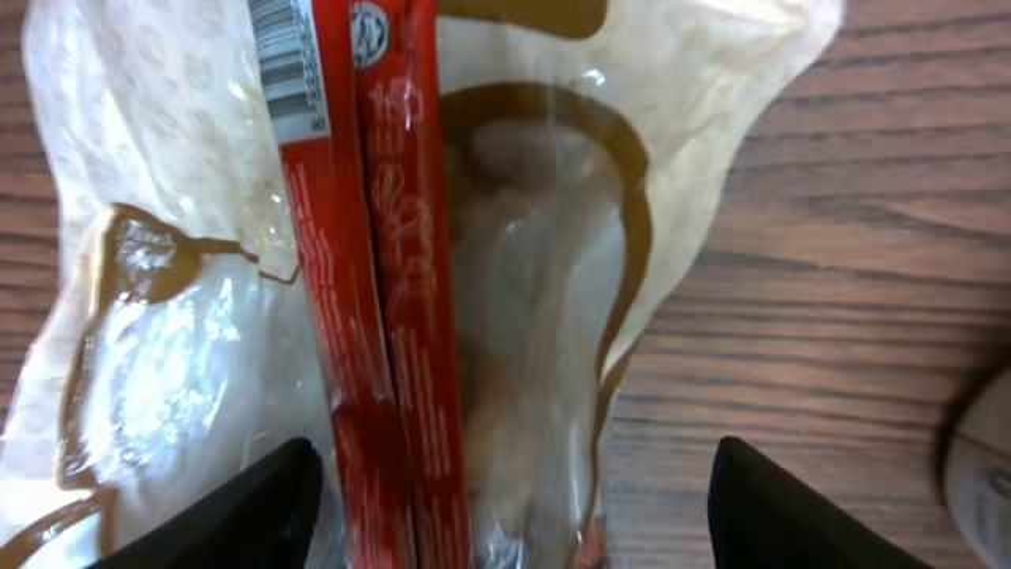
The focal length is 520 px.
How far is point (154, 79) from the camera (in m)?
0.107
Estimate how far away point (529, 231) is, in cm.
11.0
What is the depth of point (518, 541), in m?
0.122
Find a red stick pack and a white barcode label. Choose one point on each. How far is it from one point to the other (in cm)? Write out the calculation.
Red stick pack: pixel (395, 22), depth ≈ 7.7 cm
White barcode label: pixel (300, 71), depth ≈ 7.7 cm
Gap in the image plane ≈ 1.6 cm
Depth gap = 7.7 − 7.7 = 0.0 cm
Straight-line distance = √(gap in the image plane² + depth gap²) = √(1.6² + 0.0²) = 1.6 cm
